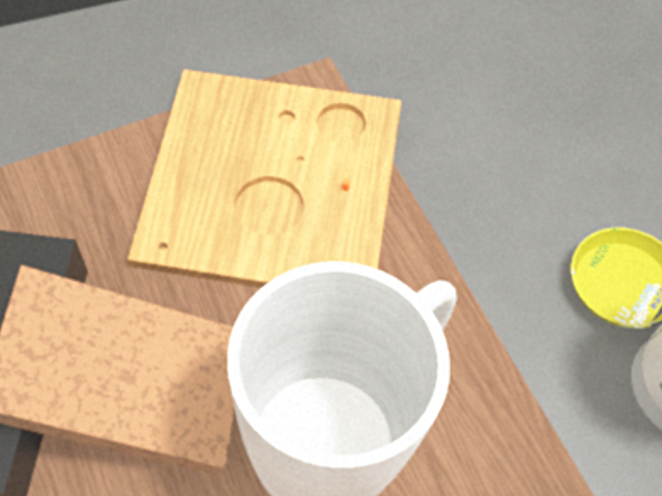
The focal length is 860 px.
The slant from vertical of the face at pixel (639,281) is 90 deg.
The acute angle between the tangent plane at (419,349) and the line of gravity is 1 deg.
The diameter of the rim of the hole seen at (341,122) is 1.2 inches.
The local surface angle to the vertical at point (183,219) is 90 deg.
